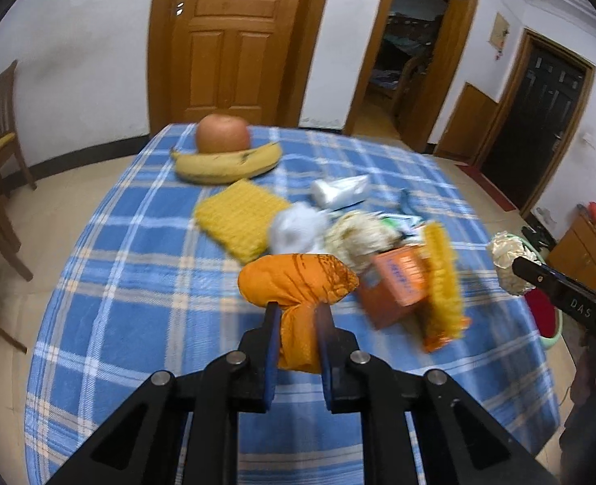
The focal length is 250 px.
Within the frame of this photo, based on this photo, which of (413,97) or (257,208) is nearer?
(257,208)

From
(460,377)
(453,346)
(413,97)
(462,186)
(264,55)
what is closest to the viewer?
(460,377)

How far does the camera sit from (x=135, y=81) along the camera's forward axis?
0.96m

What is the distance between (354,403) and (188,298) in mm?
153

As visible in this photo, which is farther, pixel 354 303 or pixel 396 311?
pixel 354 303

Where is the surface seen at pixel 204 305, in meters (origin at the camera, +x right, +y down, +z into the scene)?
(-0.071, 0.047, 0.176)

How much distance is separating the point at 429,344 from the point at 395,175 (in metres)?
0.28

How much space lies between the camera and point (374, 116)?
268.5 centimetres

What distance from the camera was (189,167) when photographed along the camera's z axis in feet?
0.85

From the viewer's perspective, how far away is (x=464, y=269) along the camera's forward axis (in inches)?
10.01

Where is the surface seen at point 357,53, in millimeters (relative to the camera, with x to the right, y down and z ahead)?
(380, -1231, 1262)

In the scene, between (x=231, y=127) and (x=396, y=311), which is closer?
(x=396, y=311)

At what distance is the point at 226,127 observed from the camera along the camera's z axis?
0.27 m

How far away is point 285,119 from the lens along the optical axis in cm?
155.3

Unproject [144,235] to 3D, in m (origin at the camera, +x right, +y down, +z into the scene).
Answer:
(-0.147, -0.007, 0.209)

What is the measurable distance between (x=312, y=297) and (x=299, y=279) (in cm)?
1.1

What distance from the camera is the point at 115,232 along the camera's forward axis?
7.99 inches

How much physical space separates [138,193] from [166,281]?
137 mm

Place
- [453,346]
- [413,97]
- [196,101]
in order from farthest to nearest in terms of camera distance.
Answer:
[413,97] > [196,101] > [453,346]

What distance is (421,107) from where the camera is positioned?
189.5 cm

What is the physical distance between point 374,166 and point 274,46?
1.49 m

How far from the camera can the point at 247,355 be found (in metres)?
0.07

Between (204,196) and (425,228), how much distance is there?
0.22 m
